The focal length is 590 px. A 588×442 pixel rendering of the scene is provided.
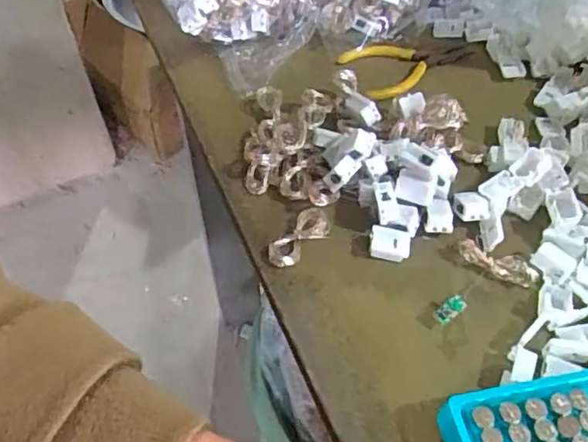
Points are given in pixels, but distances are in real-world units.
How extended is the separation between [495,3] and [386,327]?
0.315 metres

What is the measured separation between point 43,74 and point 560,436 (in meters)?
1.078

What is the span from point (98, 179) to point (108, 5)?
0.384 meters

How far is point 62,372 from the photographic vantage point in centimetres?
25.5

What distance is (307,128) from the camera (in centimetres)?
44.0

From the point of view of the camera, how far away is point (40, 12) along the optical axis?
3.316 feet

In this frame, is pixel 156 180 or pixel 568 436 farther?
pixel 156 180

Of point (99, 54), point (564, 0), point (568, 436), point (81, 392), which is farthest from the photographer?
point (99, 54)

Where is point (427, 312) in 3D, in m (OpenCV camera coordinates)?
(0.086, 0.059, 0.378)

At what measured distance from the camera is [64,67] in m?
1.113

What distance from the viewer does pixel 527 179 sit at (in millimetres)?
414

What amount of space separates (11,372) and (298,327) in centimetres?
17.7

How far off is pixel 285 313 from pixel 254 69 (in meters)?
0.239

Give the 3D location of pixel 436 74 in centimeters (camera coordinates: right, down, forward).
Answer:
(12.6, -12.9, 51.8)

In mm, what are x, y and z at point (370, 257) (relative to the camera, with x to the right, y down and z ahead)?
(53, 25, 403)

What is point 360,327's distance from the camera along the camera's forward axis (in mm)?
374

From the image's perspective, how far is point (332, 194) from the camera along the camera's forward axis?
1.369 feet

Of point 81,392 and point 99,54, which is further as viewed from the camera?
point 99,54

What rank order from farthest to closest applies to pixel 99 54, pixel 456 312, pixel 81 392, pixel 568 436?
pixel 99 54, pixel 456 312, pixel 568 436, pixel 81 392

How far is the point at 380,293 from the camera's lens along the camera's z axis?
0.387 m

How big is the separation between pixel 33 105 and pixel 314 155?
0.894 m

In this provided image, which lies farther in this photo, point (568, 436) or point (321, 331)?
point (321, 331)

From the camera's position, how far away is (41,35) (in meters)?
1.038
